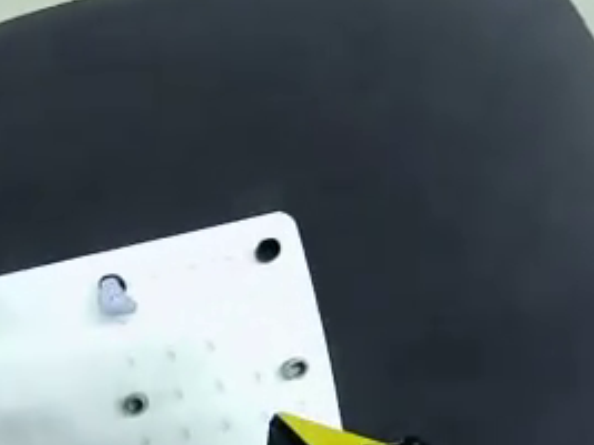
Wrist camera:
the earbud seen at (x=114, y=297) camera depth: 0.189 meters
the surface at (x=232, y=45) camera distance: 0.283 meters
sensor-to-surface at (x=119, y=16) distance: 0.276 meters
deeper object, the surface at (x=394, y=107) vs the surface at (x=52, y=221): the surface at (x=394, y=107)
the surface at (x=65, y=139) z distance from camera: 0.244 meters
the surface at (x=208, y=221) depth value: 0.246 meters
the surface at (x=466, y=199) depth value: 0.284 meters
